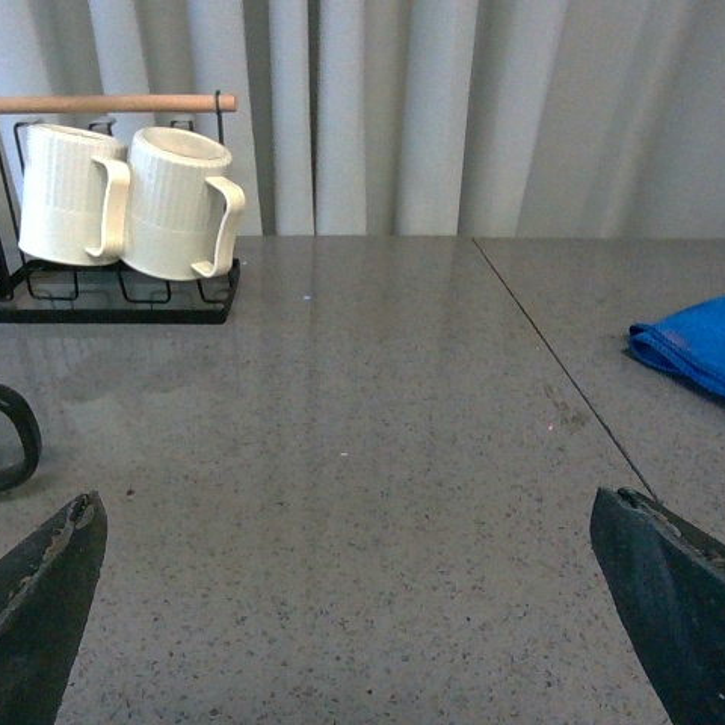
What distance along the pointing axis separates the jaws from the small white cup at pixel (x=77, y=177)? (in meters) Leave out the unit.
0.392

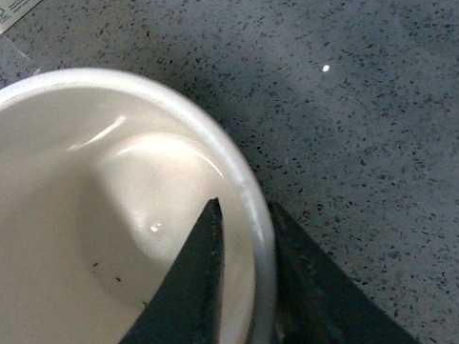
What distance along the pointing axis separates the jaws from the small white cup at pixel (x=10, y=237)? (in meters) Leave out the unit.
0.013

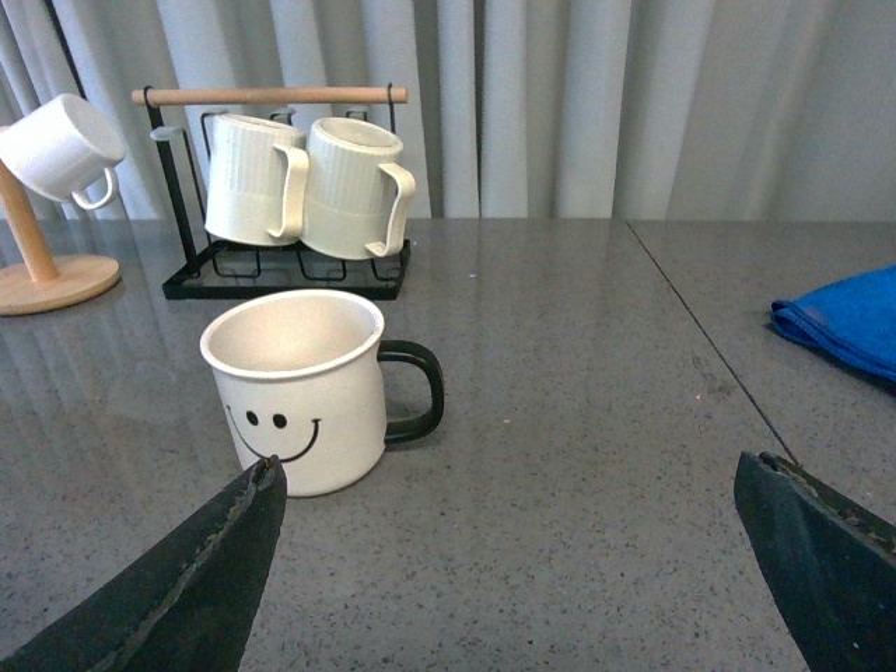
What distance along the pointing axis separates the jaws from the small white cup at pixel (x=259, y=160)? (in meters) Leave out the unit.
0.393

